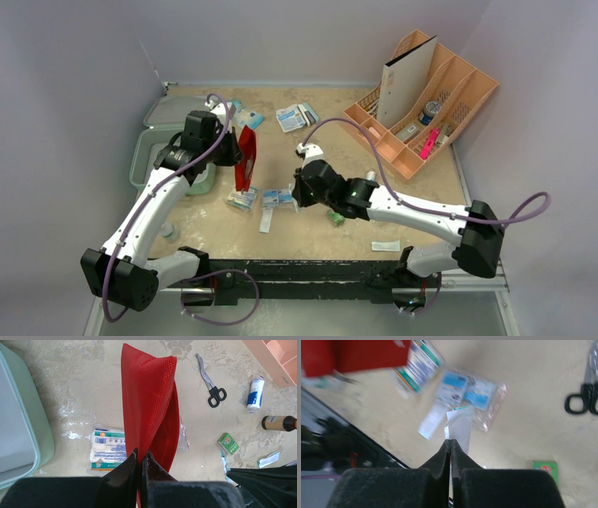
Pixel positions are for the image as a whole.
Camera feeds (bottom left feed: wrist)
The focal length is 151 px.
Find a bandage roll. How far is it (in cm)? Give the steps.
Position in the image: (255, 392)
Endpoints: (253, 409), (257, 379)
Size in pixels = √((257 − 253)² + (409 − 379)²) = 30 px
Actual size ≈ 8.6 cm
Depth = focal length × actual size / size in pixels = 151 × 8.6 / 30 = 43.3 cm
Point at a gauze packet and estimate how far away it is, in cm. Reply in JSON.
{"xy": [106, 448], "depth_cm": 31.9}
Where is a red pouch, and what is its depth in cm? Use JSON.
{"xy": [147, 399], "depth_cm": 9.6}
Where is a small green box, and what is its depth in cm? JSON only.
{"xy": [228, 443], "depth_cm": 40.8}
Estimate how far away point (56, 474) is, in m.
0.30
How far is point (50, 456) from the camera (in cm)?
28.0
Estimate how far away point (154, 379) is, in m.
0.09
